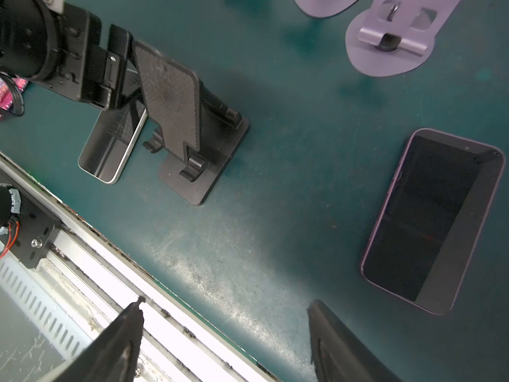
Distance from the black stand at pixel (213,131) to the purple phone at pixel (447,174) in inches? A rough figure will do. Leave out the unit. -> 9
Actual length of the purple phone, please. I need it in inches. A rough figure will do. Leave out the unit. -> 6
